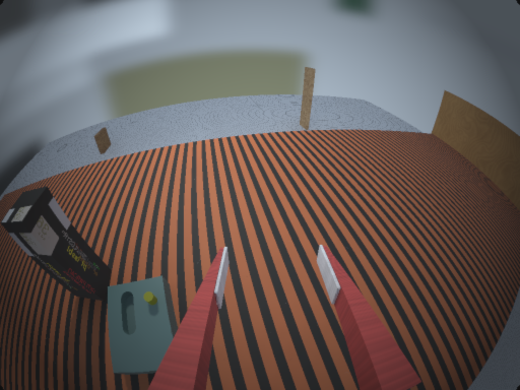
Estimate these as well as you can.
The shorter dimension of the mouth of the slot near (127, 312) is 0.017 m.
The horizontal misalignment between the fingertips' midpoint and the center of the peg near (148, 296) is 0.120 m.
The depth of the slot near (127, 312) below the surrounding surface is 0.011 m.
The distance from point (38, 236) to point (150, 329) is 0.137 m.
